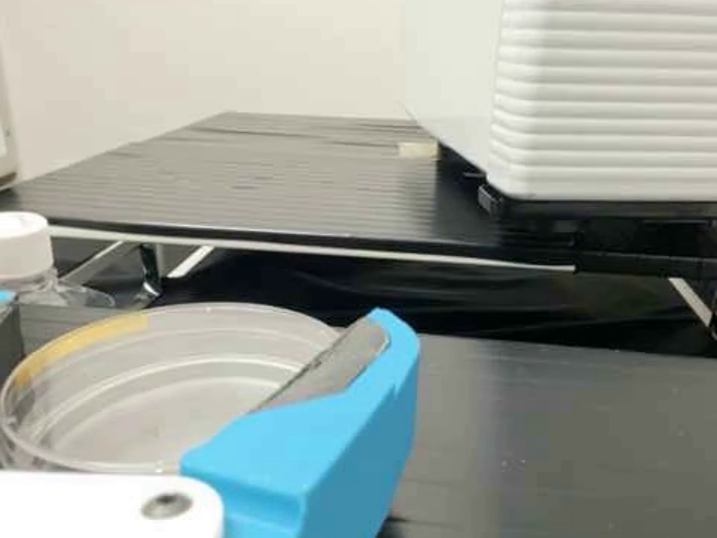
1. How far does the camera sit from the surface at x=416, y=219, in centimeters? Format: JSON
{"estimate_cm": 44.7}
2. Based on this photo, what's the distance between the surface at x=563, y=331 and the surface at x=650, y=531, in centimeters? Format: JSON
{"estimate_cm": 50.5}
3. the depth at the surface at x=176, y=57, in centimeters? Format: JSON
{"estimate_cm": 96.0}
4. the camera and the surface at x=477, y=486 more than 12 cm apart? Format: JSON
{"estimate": true}
